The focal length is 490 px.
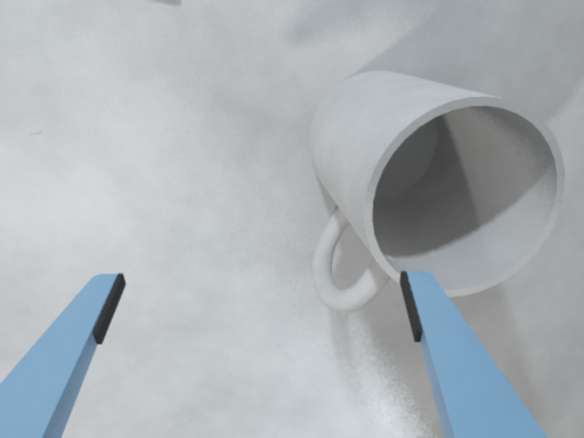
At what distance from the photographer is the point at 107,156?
255 mm

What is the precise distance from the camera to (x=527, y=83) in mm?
274

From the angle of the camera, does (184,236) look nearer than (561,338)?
Yes

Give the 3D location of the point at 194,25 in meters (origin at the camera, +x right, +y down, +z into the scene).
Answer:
(-0.047, -0.093, 0.239)

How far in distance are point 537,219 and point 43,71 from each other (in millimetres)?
228

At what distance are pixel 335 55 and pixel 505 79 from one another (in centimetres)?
9.7

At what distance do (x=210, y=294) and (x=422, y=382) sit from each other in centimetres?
16.1

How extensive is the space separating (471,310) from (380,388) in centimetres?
8.0

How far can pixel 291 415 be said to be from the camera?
33.3 centimetres

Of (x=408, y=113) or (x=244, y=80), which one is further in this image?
(x=244, y=80)

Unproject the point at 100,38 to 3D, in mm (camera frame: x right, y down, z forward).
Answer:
(-91, -86, 235)

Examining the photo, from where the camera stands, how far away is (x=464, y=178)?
241mm

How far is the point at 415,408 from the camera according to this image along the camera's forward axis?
1.139 feet

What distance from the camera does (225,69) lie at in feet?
0.813

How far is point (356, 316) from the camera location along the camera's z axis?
1.024ft

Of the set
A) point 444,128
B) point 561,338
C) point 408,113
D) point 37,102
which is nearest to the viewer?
point 408,113

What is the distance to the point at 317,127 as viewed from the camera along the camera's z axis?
25.0 cm

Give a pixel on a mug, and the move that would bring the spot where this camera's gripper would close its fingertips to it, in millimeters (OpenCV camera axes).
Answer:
[434, 186], offset (84, -33, 129)
